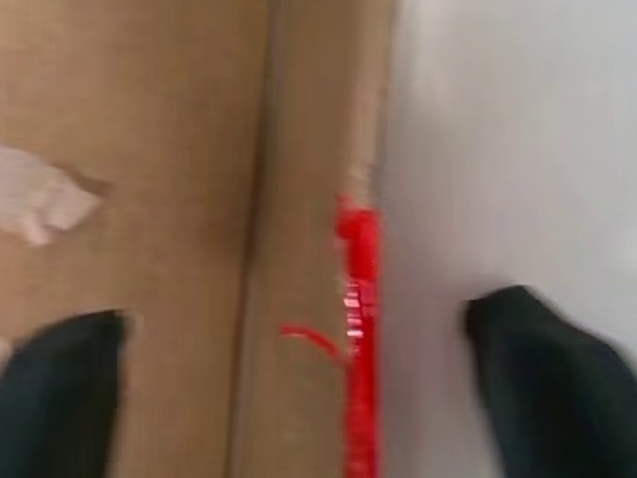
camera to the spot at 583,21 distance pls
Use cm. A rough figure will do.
Approx. 10 centimeters.

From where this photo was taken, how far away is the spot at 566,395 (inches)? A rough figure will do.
Approx. 3 inches.

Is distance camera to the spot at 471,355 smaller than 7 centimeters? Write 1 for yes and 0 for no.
0

